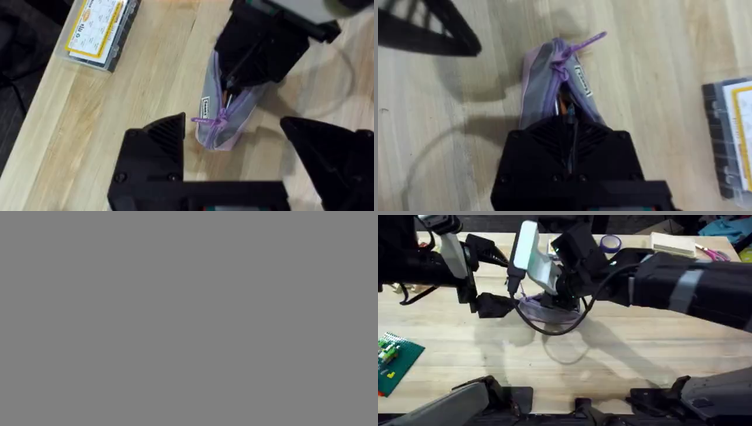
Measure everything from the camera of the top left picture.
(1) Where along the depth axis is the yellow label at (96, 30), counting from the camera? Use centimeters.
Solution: about 45.3 centimeters
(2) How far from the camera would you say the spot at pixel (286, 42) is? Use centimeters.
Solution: about 21.2 centimeters
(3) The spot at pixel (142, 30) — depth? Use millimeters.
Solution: about 474 millimeters
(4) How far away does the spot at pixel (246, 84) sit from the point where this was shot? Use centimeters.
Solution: about 26.7 centimeters
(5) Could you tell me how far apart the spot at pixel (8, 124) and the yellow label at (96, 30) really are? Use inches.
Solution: about 57.9 inches
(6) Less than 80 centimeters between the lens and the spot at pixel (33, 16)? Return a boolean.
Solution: false
